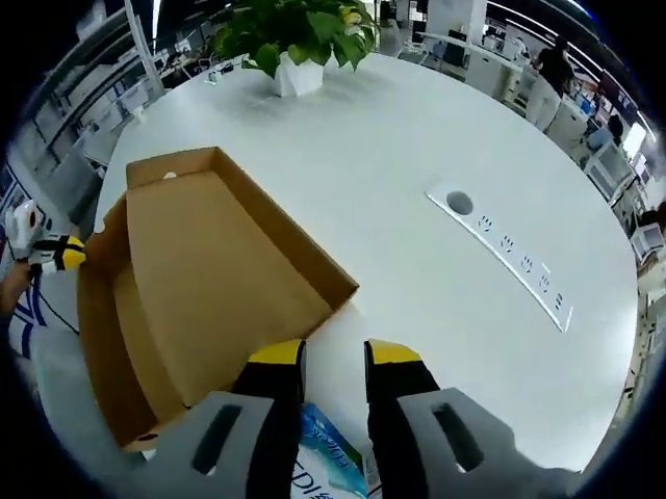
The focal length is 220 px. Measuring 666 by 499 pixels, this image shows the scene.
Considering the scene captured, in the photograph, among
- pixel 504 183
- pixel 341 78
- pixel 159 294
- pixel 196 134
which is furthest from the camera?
pixel 341 78

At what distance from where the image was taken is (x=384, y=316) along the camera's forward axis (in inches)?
7.84

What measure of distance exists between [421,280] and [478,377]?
0.415 ft

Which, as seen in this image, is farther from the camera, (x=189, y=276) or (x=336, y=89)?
(x=336, y=89)

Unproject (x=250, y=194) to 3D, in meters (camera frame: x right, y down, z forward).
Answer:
(-0.097, -0.059, 0.236)

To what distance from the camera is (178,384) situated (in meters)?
0.099

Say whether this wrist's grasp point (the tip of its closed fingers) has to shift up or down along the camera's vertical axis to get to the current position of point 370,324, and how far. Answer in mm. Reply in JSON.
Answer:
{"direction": "down", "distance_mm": 20}

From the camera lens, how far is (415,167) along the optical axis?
28.9 centimetres

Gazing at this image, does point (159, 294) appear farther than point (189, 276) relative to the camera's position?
No

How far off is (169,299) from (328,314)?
14.2 cm

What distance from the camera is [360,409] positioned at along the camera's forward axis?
0.158m

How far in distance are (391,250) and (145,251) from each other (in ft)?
0.867

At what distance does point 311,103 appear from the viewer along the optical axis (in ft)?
1.330

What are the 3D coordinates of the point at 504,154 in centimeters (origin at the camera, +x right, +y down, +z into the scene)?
(33.7, -18.1, 30.8)

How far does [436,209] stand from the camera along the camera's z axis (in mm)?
253

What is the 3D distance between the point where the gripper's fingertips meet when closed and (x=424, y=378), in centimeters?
6.6

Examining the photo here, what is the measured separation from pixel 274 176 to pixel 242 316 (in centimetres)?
21.0

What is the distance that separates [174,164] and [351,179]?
26.1 cm

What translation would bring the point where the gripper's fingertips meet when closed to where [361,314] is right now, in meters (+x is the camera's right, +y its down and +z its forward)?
(0.015, 0.011, 0.074)

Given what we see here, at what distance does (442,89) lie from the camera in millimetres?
447

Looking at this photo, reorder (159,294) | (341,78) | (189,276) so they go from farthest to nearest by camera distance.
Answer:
(341,78) → (189,276) → (159,294)

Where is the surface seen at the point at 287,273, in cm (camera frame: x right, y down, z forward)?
(-4.4, 2.7, 20.4)

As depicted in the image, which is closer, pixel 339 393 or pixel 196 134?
pixel 339 393

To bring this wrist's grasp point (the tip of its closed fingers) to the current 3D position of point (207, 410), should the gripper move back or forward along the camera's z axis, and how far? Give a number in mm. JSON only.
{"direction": "back", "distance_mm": 82}

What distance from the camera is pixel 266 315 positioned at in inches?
6.57

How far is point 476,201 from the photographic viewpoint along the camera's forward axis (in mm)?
256

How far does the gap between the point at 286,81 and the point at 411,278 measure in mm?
487
